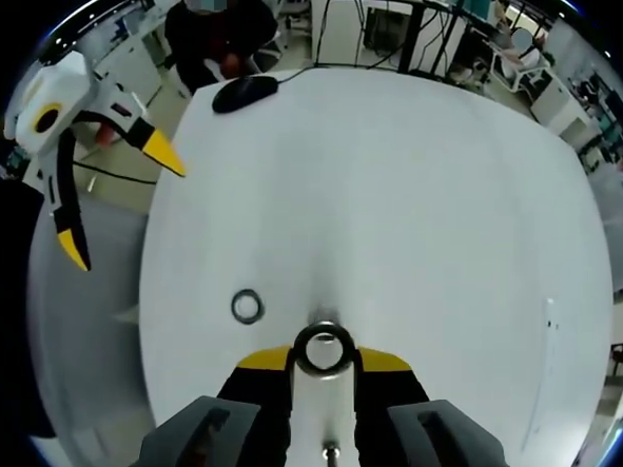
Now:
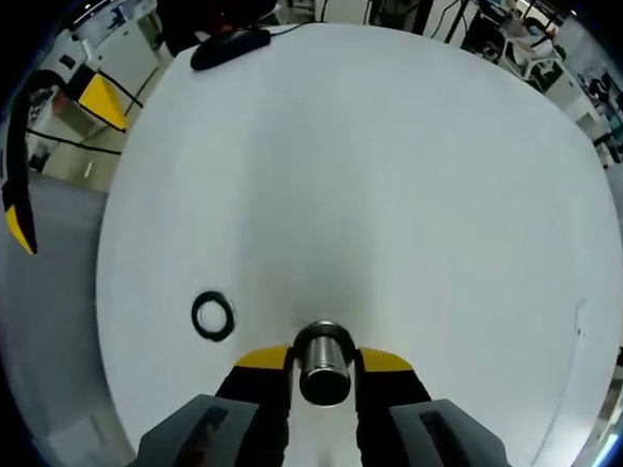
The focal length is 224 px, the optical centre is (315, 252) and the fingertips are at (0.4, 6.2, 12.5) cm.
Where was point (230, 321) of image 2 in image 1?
[260, 309]
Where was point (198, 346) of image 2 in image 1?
[233, 329]
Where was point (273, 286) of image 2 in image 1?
[291, 285]
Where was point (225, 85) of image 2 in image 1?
[243, 129]
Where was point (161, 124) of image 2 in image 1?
[191, 159]
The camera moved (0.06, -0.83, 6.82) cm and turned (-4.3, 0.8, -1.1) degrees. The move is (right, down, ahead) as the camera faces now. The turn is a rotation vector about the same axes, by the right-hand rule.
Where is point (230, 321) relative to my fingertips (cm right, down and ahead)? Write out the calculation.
In image 1: (260, 309)
Lens distortion: small
With the camera's turn undone = (260, 309) rotated by (4.3, -0.8, 1.1) degrees = (257, 290)
Disparity in y = 290 - 321 = -31 px
Pixels from centre = 290 - 252 = 38 px
Depth = (focal length * move down - pixels from centre * move ahead) / disparity = (224 * (-0.83) - 38 * 6.82) / (-31) = (-185.92 - 259.16) / (-31) = -445.08 / (-31) = 14.4 cm
Right of the camera ~ -6.0 cm
Down from the camera ~ 4.8 cm
Offset = (right, down, depth) - fingertips = (-6.0, 4.8, 14.4) - (0.4, 6.2, 12.5) = (-6.4, -1.4, 1.9) cm
Between the fingers? no
